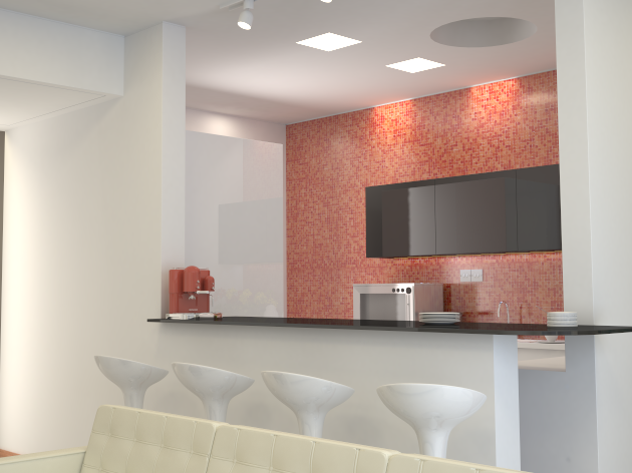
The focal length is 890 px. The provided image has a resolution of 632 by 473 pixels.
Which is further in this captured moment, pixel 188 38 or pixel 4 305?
pixel 4 305

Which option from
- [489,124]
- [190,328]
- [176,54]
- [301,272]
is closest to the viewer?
[190,328]

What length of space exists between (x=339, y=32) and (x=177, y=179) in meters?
1.55

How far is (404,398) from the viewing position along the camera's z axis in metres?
3.58

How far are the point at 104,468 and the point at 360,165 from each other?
225 inches

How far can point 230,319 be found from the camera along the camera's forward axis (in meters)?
5.56

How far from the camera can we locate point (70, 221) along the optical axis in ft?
21.9

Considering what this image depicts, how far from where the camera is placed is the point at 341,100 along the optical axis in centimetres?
845

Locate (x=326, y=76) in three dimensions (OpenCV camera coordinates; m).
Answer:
(0.09, -1.35, 7.50)

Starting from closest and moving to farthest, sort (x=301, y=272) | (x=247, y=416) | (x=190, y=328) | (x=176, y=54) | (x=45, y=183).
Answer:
(x=247, y=416), (x=190, y=328), (x=176, y=54), (x=45, y=183), (x=301, y=272)

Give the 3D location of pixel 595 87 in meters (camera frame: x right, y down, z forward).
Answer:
(1.39, -0.74, 4.44)

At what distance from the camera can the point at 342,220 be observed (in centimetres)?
895

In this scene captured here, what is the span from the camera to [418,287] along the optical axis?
7.72 m

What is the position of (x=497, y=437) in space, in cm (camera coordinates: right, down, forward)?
(80, 88, 394)

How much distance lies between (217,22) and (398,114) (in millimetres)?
2933

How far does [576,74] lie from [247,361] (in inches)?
94.0

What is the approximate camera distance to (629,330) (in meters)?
3.98

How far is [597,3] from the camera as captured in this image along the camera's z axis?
177 inches

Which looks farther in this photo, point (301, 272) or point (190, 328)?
point (301, 272)

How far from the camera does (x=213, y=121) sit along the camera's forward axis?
890cm

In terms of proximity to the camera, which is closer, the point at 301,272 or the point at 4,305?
the point at 4,305

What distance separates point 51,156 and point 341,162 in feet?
10.2

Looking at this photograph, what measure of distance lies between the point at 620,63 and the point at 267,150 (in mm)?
2875
